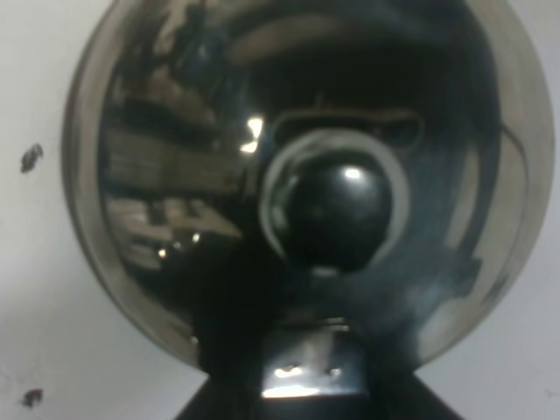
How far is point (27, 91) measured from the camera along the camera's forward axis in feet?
0.603

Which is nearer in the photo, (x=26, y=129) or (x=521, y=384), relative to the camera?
(x=26, y=129)

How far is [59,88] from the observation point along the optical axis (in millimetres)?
191

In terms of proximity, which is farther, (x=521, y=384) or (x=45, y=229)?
(x=521, y=384)

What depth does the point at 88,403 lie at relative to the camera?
24.8cm

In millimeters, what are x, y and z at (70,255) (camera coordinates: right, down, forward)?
(-84, 17, 215)

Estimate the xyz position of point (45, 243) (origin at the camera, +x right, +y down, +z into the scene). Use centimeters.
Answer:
(-9.0, 1.2, 20.6)

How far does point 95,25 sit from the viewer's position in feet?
0.636

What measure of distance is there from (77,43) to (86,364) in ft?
0.454

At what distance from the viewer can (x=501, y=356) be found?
0.963ft

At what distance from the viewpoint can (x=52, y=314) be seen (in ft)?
0.716

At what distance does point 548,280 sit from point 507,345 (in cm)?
4.2

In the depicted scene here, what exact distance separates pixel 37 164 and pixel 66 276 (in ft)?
0.161

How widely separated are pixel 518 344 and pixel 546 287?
0.035 meters

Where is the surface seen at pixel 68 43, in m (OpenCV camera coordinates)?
(-0.074, -0.060, 0.188)

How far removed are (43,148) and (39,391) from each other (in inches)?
4.15

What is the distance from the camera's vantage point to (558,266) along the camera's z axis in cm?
28.5

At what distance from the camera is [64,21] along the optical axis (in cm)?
18.5

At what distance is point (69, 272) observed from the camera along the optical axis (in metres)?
0.218
